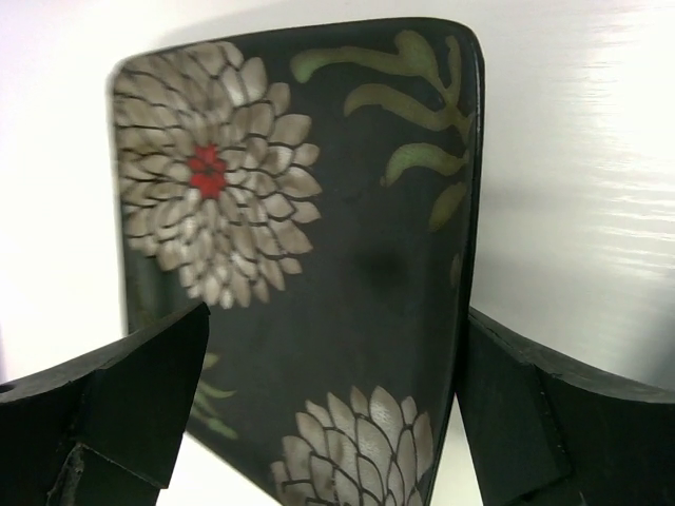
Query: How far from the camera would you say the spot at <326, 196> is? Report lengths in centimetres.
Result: 15.5cm
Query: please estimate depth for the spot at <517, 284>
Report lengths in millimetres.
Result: 161mm
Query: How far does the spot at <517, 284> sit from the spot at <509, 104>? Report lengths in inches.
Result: 2.6in
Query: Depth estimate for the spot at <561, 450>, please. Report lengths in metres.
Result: 0.071m
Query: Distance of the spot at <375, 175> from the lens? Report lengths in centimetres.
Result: 14.1cm
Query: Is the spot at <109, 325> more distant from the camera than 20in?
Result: no
